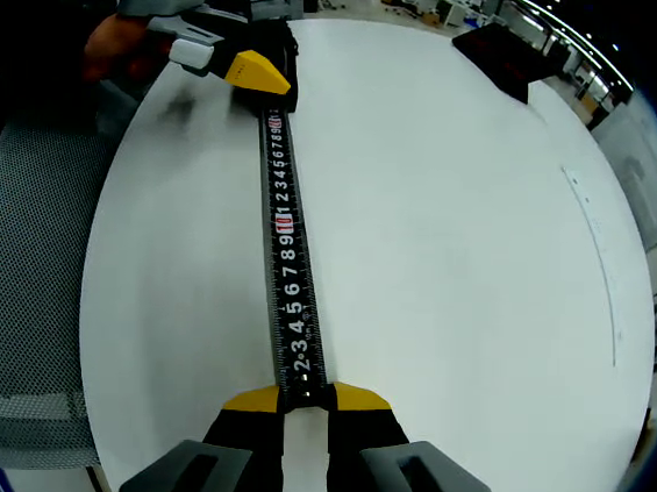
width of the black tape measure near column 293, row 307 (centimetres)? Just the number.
2.3
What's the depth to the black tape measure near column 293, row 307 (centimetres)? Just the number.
12.2
